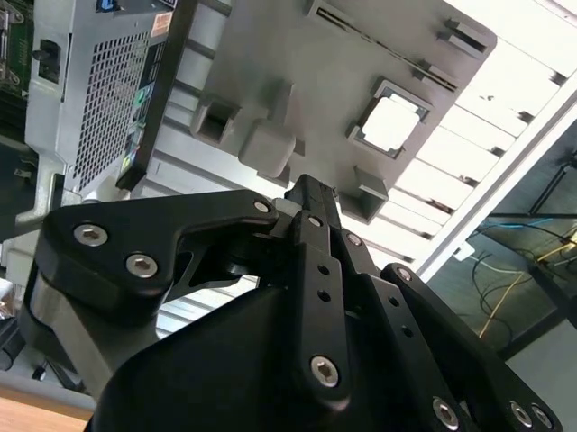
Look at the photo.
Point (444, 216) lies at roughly 408 millimetres from the camera.
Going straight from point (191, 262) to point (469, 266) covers 1615 millimetres.
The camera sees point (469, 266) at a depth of 1490 millimetres.
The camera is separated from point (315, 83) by 331 millimetres.
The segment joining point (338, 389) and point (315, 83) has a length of 310 millimetres.
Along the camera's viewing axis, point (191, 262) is 98 millimetres out.
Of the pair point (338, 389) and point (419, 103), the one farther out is point (419, 103).
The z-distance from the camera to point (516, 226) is 1216 millimetres.
